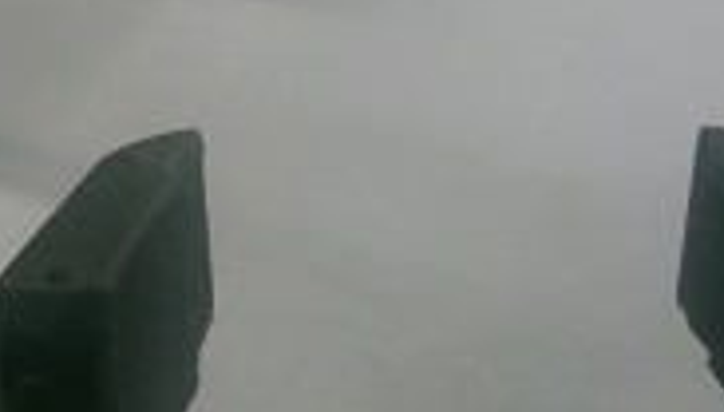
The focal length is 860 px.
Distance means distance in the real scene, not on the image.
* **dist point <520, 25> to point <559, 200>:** 5.1 centimeters
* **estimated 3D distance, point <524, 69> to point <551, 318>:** 6.4 centimeters
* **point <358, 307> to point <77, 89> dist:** 8.4 centimeters
